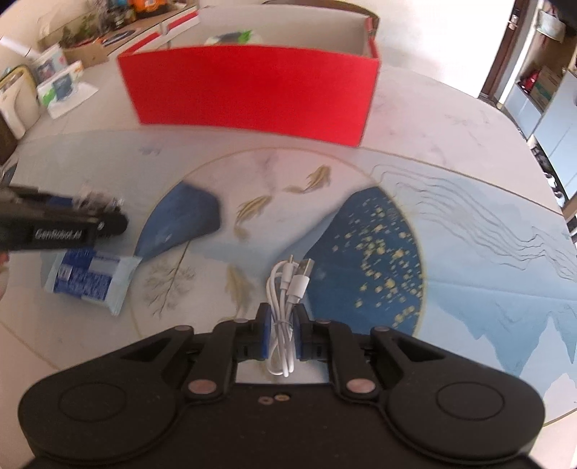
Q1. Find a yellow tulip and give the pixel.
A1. There isn't a yellow tulip in this view.

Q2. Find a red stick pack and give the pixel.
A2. I don't see any red stick pack in this image.

Q3. Checking: how far is the blue tissue pack from my camera right now?
A3. 16.2 cm

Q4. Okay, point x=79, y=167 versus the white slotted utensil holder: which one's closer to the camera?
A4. I can't see the white slotted utensil holder here.

